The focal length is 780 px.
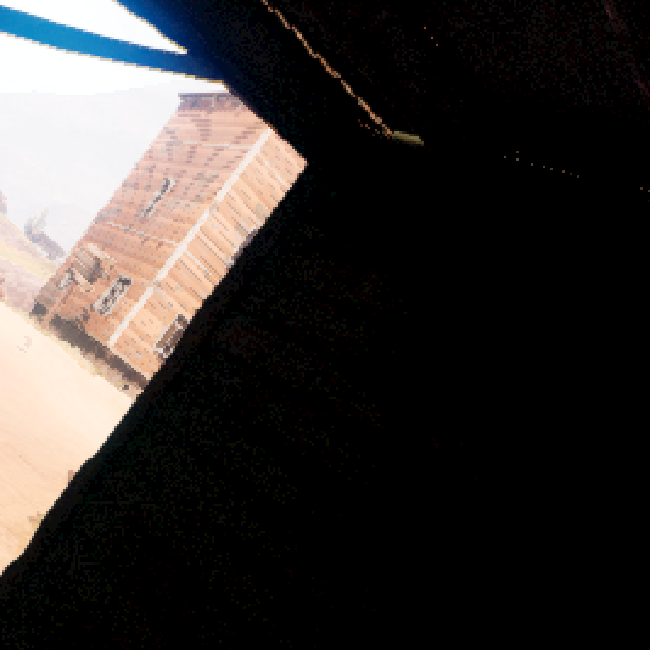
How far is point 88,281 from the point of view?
25.5 meters

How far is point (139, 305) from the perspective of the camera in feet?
84.9

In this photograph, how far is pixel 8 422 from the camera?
1339 cm

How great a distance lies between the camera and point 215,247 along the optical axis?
89.0 ft

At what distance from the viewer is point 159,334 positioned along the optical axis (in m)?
26.5

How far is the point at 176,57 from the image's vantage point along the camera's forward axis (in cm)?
341

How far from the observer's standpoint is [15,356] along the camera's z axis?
16.7 m

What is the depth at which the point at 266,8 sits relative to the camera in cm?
329
